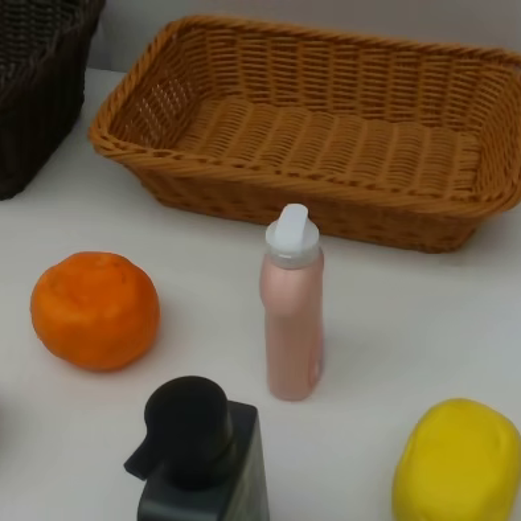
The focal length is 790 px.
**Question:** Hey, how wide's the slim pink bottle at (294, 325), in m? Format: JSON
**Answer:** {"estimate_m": 0.033}

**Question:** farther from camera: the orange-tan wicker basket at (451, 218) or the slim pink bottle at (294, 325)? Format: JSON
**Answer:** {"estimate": "orange-tan wicker basket"}

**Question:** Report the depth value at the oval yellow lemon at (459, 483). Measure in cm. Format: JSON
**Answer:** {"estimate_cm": 37.0}

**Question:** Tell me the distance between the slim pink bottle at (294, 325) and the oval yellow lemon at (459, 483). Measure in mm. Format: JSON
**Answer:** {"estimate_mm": 117}

